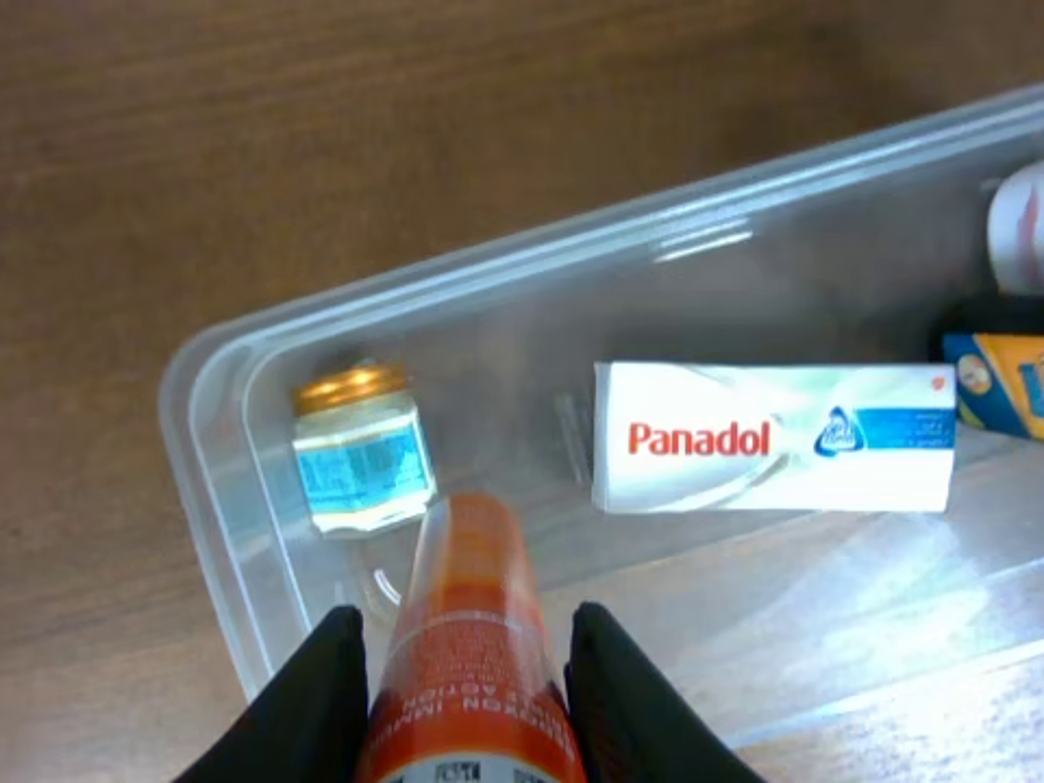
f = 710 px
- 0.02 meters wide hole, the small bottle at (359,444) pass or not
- no
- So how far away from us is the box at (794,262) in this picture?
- 0.265 meters
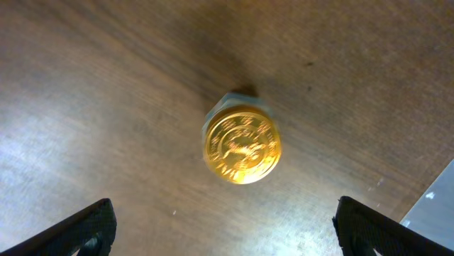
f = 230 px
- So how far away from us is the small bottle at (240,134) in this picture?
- 0.109 meters
